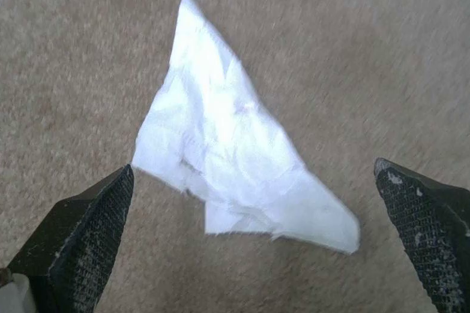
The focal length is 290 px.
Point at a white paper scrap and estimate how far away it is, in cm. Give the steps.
Location: (229, 154)
Opposite edges: (177, 189), (274, 118)
Apparent span = √((274 - 177)² + (189 - 118)²) = 120 px
Real span ≈ 6.9 cm
Depth = focal length × real span / apparent span = 290 × 6.9 / 120 = 16.7 cm
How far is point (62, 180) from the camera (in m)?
0.18
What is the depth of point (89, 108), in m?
0.19
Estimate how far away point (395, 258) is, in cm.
17.6
